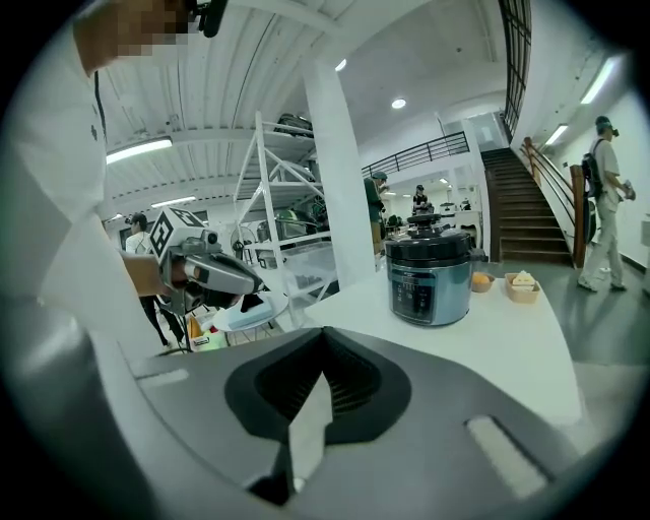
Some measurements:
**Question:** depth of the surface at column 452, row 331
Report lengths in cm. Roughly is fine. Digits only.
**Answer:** 31

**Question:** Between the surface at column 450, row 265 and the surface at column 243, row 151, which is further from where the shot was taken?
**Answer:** surface at column 243, row 151

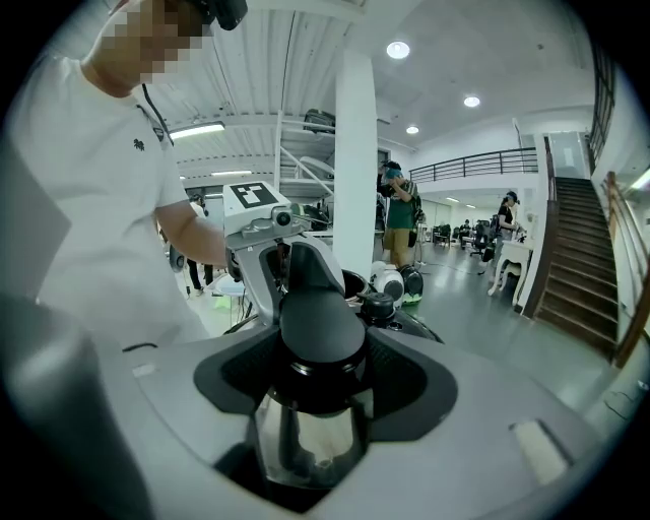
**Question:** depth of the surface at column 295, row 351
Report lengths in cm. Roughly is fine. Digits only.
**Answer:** 8

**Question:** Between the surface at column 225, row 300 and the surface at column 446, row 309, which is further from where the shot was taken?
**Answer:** surface at column 225, row 300

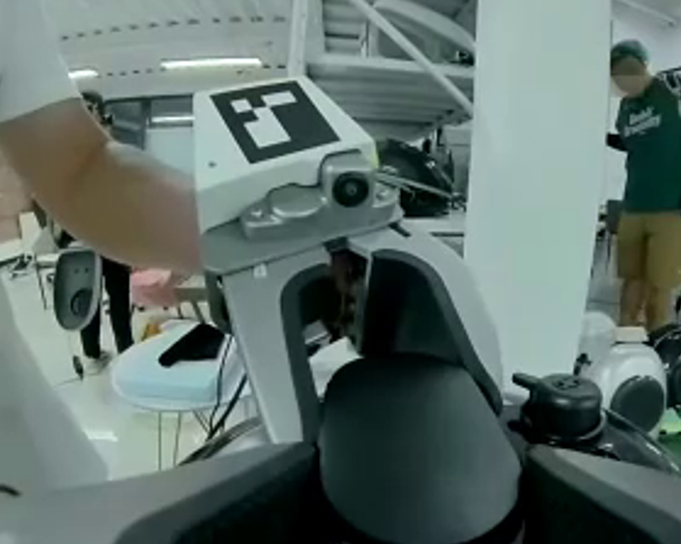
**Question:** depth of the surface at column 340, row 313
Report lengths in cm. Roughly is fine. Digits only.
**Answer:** 23

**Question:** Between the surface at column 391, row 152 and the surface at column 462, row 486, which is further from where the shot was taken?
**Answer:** surface at column 391, row 152

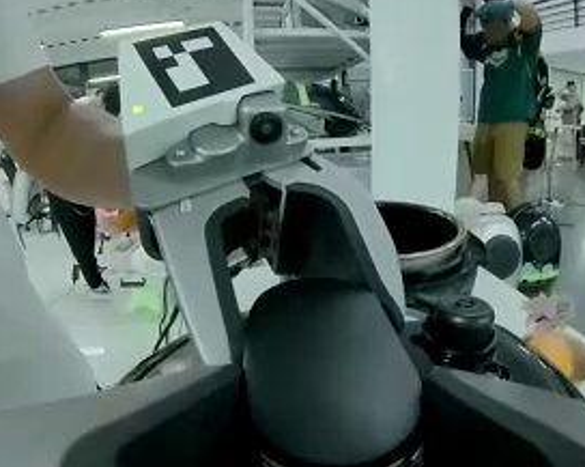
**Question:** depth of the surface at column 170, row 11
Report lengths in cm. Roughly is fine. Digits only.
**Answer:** 402

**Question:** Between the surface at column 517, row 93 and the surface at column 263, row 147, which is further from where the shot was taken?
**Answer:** surface at column 517, row 93

